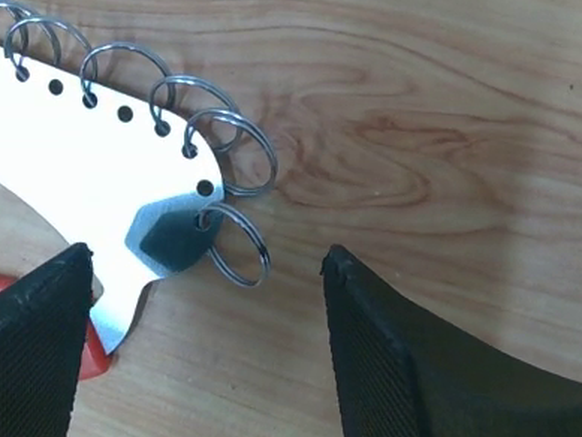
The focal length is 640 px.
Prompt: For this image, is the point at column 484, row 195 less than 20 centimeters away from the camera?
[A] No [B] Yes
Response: B

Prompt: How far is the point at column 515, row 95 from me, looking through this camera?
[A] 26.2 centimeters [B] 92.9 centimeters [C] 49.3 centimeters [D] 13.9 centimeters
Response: D

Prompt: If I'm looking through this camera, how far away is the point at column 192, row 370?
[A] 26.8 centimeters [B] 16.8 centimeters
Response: B

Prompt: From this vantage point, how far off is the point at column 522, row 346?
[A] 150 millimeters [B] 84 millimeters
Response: A

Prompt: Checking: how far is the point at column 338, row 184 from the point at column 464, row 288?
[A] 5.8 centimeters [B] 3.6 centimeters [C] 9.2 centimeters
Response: B

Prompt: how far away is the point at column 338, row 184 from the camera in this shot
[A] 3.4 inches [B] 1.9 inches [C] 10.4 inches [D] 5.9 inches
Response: D

